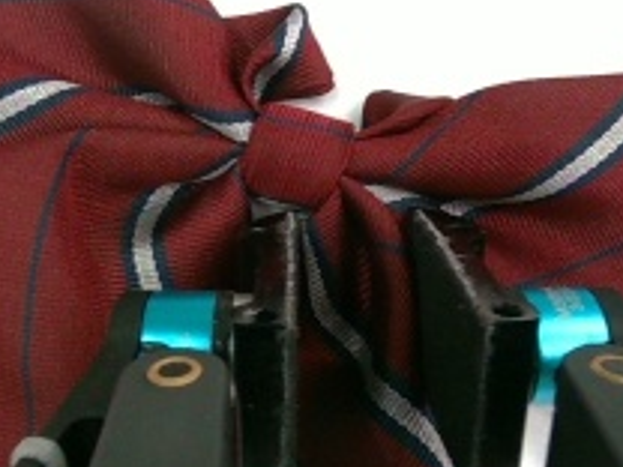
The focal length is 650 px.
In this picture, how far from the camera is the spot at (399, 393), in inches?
4 inches

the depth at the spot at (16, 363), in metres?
0.09 metres

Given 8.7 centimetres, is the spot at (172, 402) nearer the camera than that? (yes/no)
yes

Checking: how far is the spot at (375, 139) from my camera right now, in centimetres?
10 centimetres

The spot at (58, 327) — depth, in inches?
4 inches

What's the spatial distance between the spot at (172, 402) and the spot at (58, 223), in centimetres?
4 centimetres

